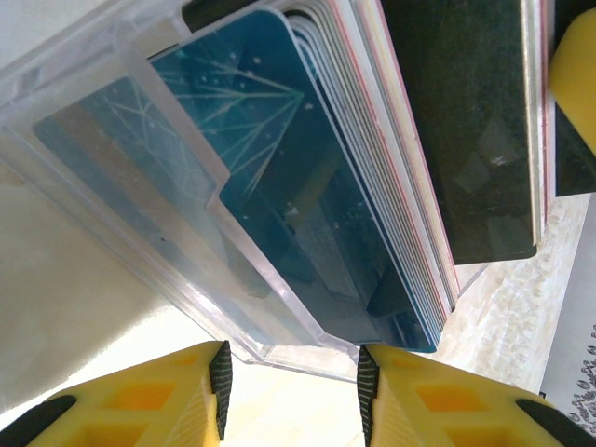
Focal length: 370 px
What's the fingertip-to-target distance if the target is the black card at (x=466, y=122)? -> The gap is 68 millimetres.
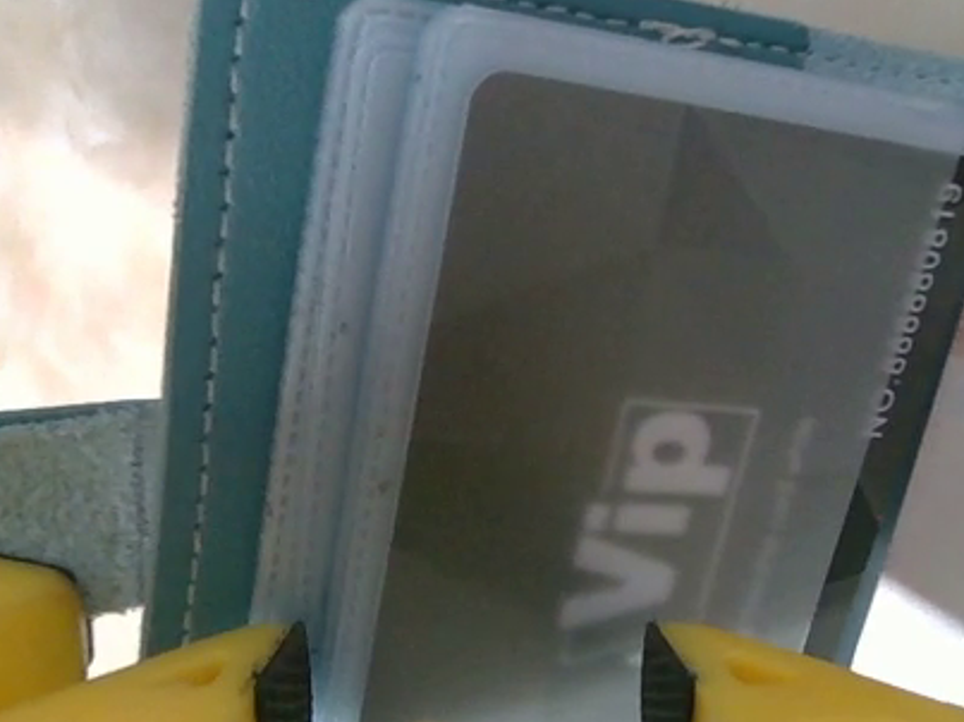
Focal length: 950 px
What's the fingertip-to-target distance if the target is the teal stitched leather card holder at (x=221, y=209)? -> The gap is 51 millimetres.
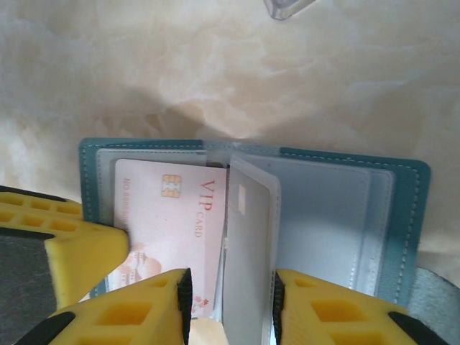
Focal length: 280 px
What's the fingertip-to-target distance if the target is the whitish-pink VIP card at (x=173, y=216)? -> The gap is 55 millimetres.
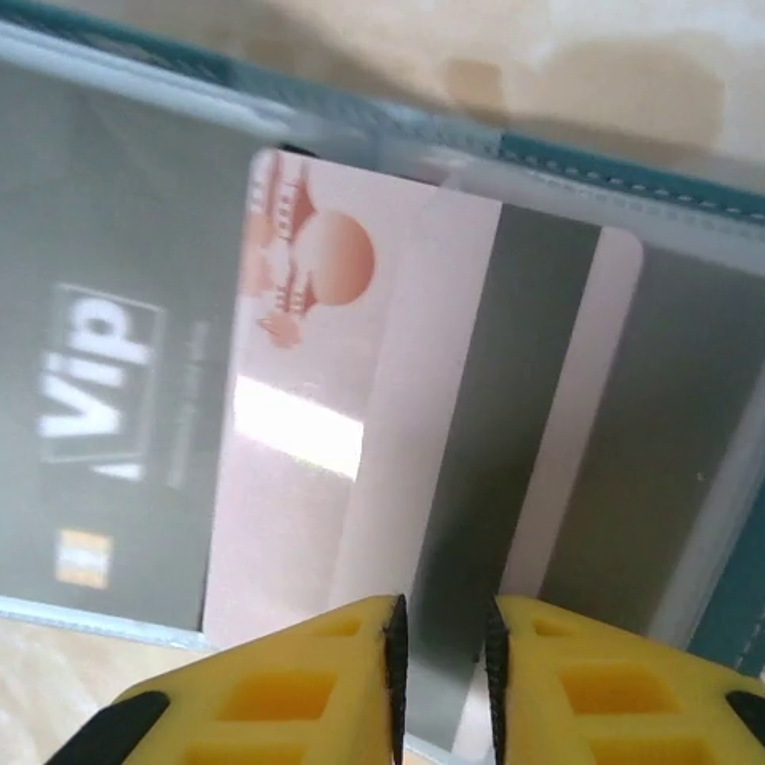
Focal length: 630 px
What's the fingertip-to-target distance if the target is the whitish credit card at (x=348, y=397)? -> The gap is 37 millimetres.
